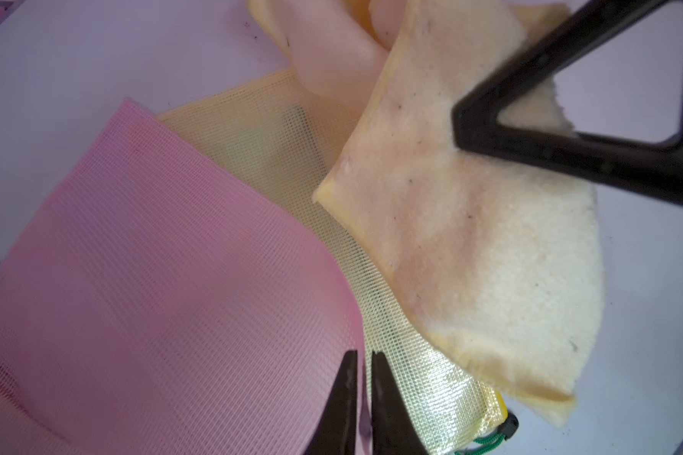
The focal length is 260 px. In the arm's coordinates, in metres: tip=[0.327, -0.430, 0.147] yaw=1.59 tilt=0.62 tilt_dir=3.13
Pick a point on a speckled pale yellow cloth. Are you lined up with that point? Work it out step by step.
Speckled pale yellow cloth: at (470, 254)
Going straight down, the gripper lands at: (358, 308)
Error right in the picture ≈ 0.045 m
Error up in the picture ≈ 0.039 m
Picture right, in the arm's axes = (cos(yaw), sin(yaw)) = (cos(1.59), sin(1.59)) = (-0.019, 1.000)
Picture up, in the arm's axes = (-sin(yaw), cos(yaw)) = (-1.000, -0.019)
Move = error right × picture right + error up × picture up = 0.045 × (-0.019, 1.000) + 0.039 × (-1.000, -0.019) = (-0.040, 0.044) m
New position = tip + move = (0.327, -0.430) + (-0.040, 0.044) = (0.287, -0.386) m
Length of the move = √((-0.040)² + 0.044²) = 0.059 m
Lined up (within 0.02 m)? 0.059 ≥ 0.02, so no
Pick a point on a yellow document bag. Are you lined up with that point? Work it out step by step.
Yellow document bag: at (271, 135)
Going straight down, the gripper lands at: (358, 308)
Error right in the picture ≈ -0.078 m
Error up in the picture ≈ 0.145 m
Picture right, in the arm's axes = (cos(yaw), sin(yaw)) = (cos(1.59), sin(1.59)) = (-0.019, 1.000)
Picture up, in the arm's axes = (-sin(yaw), cos(yaw)) = (-1.000, -0.019)
Move = error right × picture right + error up × picture up = -0.078 × (-0.019, 1.000) + 0.145 × (-1.000, -0.019) = (-0.144, -0.081) m
New position = tip + move = (0.327, -0.430) + (-0.144, -0.081) = (0.183, -0.511) m
Length of the move = √((-0.144)² + (-0.081)²) = 0.165 m
Lined up (within 0.02 m)? 0.165 ≥ 0.02, so no
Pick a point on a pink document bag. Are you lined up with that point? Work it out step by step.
Pink document bag: at (173, 274)
Going straight down, the gripper lands at: (358, 308)
Error right in the picture ≈ -0.160 m
Error up in the picture ≈ 0.027 m
Picture right, in the arm's axes = (cos(yaw), sin(yaw)) = (cos(1.59), sin(1.59)) = (-0.019, 1.000)
Picture up, in the arm's axes = (-sin(yaw), cos(yaw)) = (-1.000, -0.019)
Move = error right × picture right + error up × picture up = -0.160 × (-0.019, 1.000) + 0.027 × (-1.000, -0.019) = (-0.024, -0.161) m
New position = tip + move = (0.327, -0.430) + (-0.024, -0.161) = (0.303, -0.591) m
Length of the move = √((-0.024)² + (-0.161)²) = 0.163 m
Lined up (within 0.02 m)? 0.163 ≥ 0.02, so no
